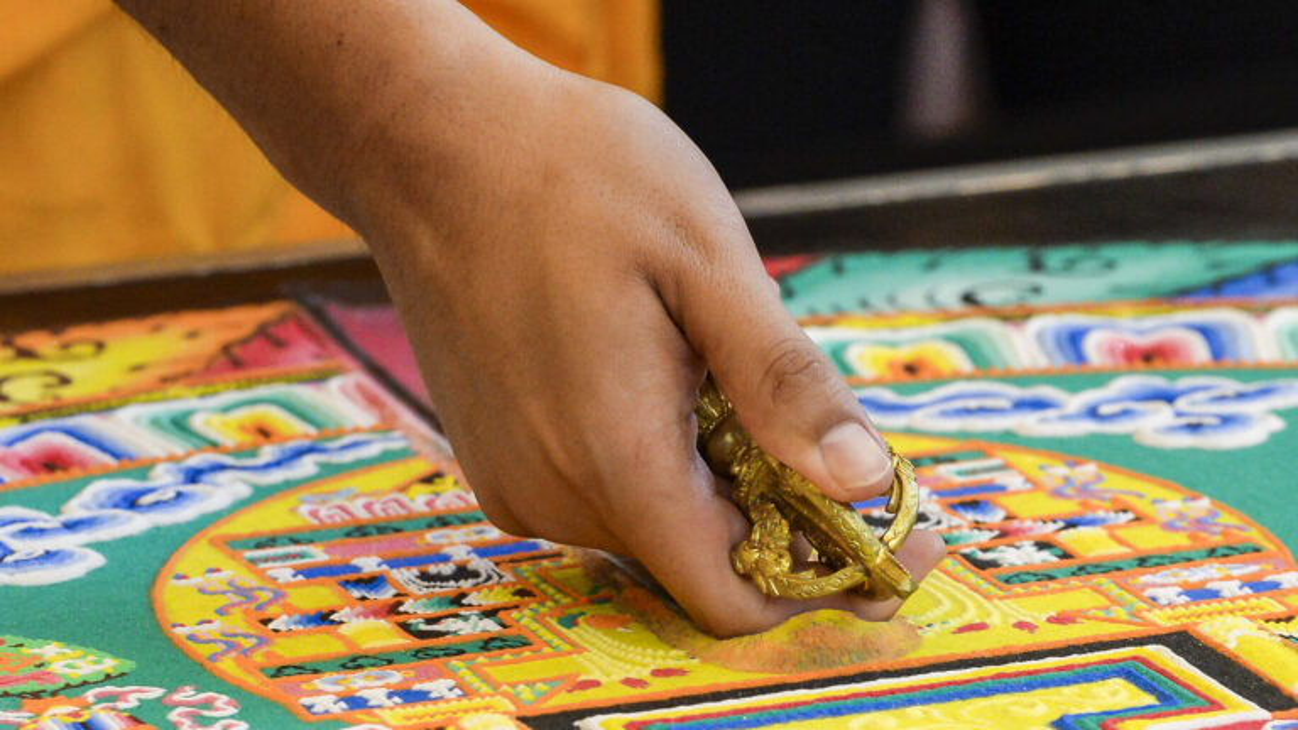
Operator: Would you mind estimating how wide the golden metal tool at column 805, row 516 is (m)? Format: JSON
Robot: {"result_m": 0.041}
